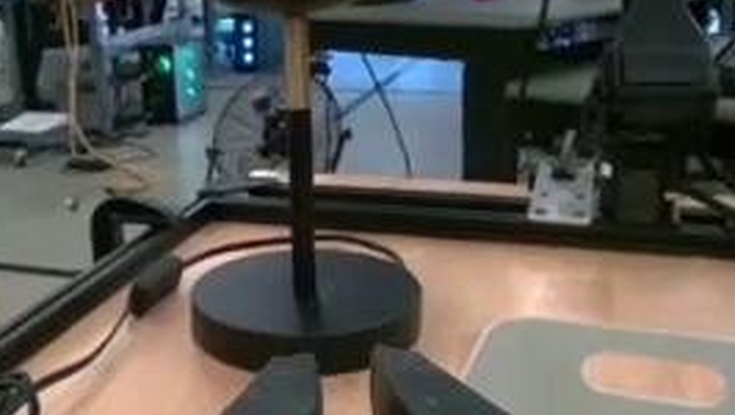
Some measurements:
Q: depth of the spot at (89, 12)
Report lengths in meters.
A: 4.11 metres.
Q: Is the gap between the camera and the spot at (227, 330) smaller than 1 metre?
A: Yes.
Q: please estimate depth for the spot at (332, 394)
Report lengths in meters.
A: 0.51 metres.
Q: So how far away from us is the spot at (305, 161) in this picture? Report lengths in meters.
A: 0.57 metres.
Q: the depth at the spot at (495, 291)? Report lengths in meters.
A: 0.65 metres.
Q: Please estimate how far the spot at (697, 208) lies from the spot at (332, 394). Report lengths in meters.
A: 0.40 metres.
